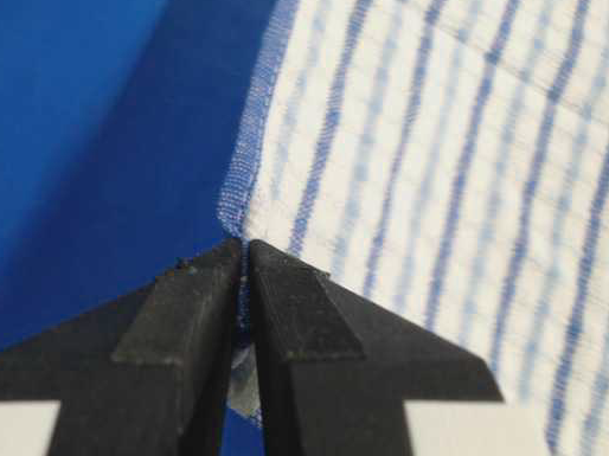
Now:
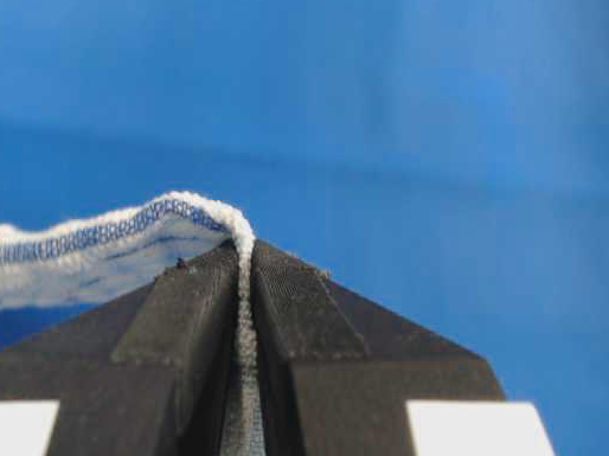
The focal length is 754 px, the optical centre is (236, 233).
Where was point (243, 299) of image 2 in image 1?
moved
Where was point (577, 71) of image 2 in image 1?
out of view
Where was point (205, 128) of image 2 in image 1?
out of view
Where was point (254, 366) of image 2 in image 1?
moved
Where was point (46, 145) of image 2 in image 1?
out of view
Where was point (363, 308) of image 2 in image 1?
on the gripper
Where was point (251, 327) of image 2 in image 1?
moved
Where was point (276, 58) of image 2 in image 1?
out of view
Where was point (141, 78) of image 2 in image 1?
out of view
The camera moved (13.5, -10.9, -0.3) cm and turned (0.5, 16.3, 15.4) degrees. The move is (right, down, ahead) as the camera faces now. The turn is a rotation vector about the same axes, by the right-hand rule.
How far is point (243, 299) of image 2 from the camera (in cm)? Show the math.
Same point in image 1: it moved, so can't triangulate
Estimated depth: about 14.4 cm
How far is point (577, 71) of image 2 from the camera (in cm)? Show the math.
Same point in image 1: out of view, so can't triangulate
Estimated depth: about 39.4 cm
